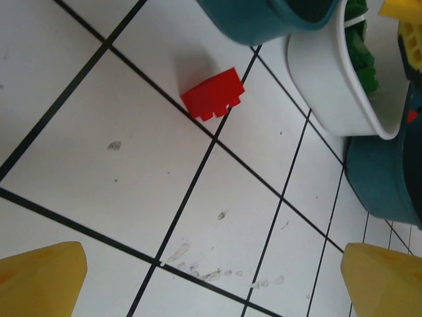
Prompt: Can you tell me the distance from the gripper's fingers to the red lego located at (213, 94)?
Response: 10.8 cm

